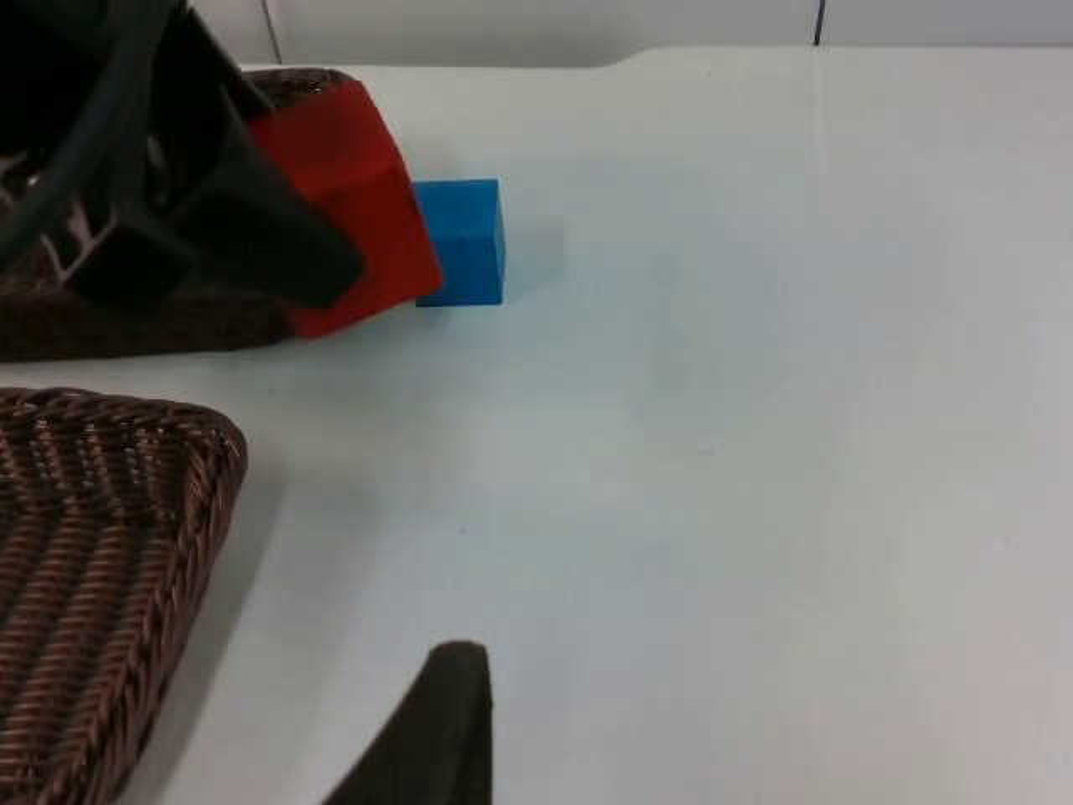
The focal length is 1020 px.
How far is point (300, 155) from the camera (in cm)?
29.8
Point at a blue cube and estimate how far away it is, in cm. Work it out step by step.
Pixel: (463, 217)
Endpoints: (458, 182), (462, 306)
Span in pixels = √((462 - 458)² + (306 - 182)²) = 124 px
True span ≈ 6.7 cm
Depth = focal length × true span / span in pixels = 1020 × 6.7 / 124 = 55.1 cm
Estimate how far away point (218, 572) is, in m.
0.466
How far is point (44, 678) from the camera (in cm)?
42.2
